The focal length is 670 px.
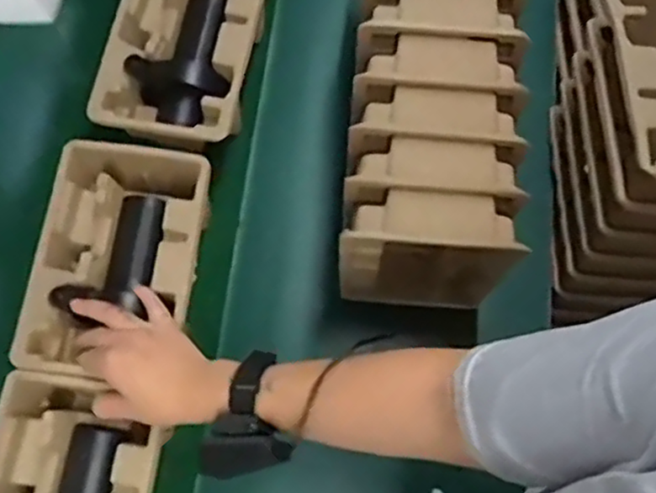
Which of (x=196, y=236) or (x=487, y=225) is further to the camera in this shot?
(x=196, y=236)

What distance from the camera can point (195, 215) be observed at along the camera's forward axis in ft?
2.124

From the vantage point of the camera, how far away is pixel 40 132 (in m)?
0.879

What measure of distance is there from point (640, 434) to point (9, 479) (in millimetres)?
530

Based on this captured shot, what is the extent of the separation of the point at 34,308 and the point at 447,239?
1.251ft

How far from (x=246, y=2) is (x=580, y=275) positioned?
1.462ft

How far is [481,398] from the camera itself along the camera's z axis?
396mm

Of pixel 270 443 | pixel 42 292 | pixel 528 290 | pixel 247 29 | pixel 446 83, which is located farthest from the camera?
pixel 528 290

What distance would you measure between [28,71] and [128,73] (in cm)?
23.0

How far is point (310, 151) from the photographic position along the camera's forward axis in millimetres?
832

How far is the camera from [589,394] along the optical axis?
31.4 cm

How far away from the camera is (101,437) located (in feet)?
2.023

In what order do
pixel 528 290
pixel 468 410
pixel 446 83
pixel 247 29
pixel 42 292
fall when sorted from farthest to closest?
pixel 528 290 > pixel 247 29 > pixel 42 292 > pixel 446 83 > pixel 468 410

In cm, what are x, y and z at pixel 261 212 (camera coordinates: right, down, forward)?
(-7.6, -3.9, 76.3)

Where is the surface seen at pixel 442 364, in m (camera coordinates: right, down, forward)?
(0.078, 0.080, 0.454)

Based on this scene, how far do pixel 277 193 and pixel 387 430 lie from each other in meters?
0.385

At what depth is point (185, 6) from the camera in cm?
74.7

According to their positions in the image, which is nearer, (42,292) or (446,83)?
(446,83)

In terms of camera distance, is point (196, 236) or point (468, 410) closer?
point (468, 410)

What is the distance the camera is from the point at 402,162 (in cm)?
52.9

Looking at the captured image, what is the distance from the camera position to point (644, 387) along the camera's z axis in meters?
0.284

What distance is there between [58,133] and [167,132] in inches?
12.07

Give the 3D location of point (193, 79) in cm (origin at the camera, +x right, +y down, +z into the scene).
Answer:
(-13.9, -17.2, 69.4)
